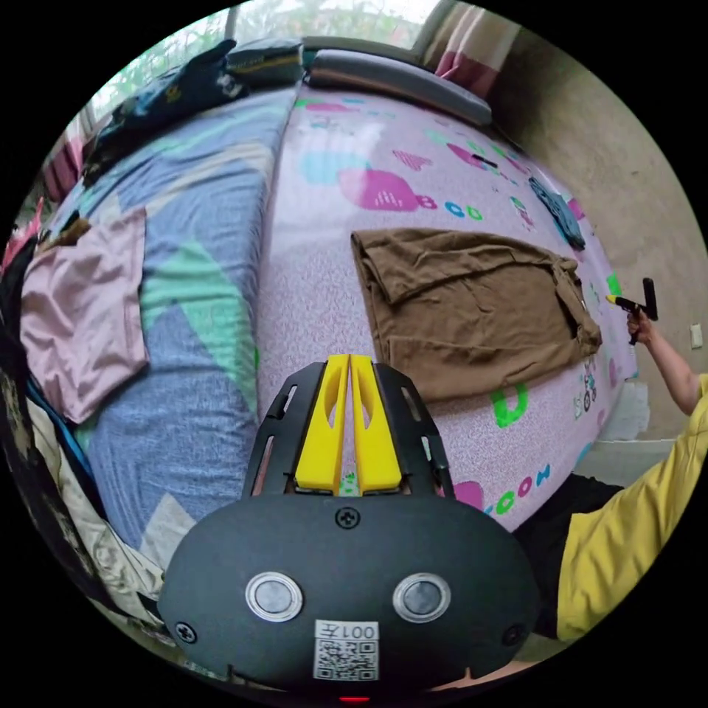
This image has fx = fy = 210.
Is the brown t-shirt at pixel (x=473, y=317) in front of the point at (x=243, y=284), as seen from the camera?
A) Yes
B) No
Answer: B
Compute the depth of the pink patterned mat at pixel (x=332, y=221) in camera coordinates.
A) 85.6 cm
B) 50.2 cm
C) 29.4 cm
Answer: C
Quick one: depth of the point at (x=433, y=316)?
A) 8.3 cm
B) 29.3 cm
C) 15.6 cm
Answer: B
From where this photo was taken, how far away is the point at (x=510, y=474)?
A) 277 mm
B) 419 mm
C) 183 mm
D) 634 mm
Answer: A
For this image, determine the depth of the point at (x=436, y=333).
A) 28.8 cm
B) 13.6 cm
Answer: A
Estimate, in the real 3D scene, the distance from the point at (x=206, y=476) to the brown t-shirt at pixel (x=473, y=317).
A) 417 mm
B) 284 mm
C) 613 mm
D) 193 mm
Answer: A
